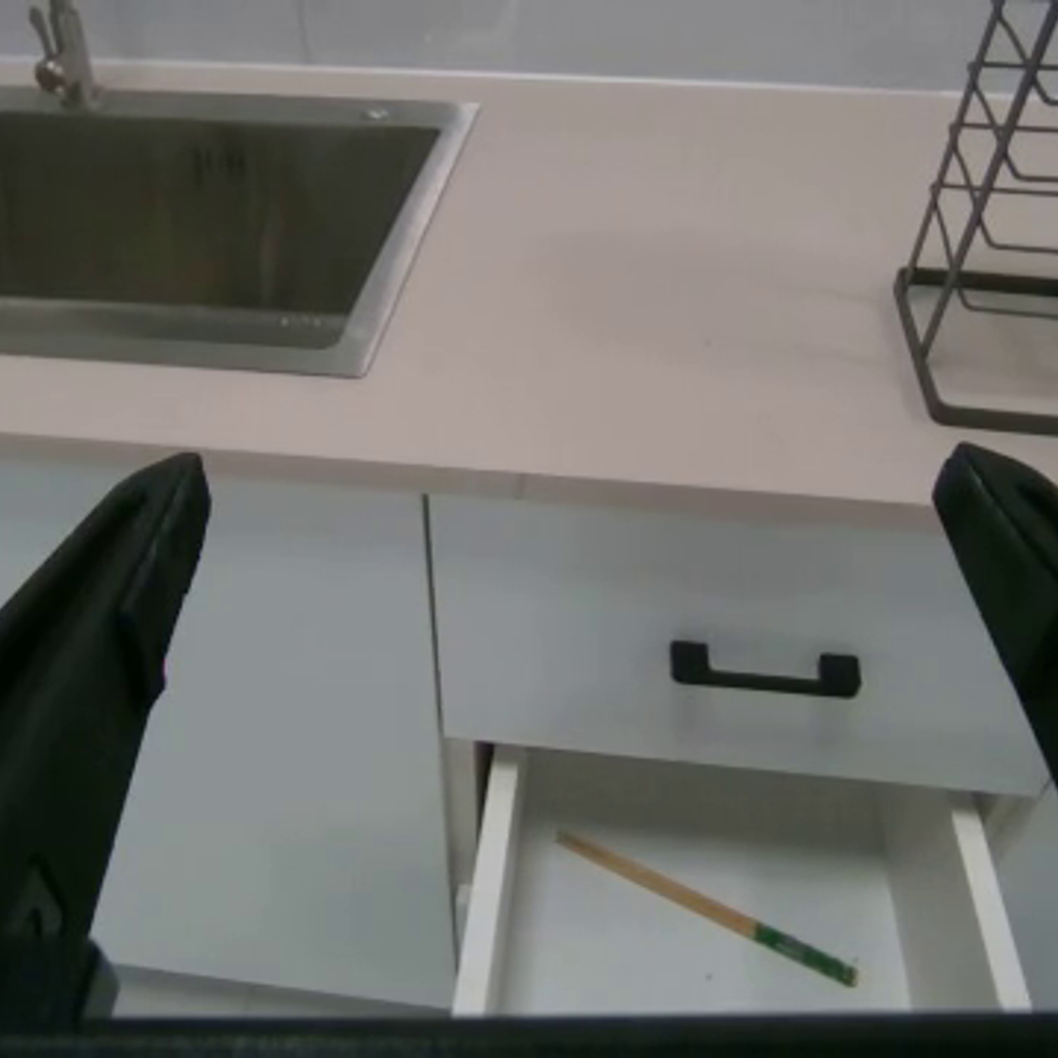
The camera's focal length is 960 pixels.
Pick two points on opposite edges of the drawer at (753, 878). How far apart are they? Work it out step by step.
True size ≈ 32.4 cm
Edges: (473, 881), (993, 876)
Apparent size = sqrt((993 - 473)^2 + (881 - 876)^2) = 520 px
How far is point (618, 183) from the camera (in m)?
0.710
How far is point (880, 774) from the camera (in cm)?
59.3
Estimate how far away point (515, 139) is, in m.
0.778
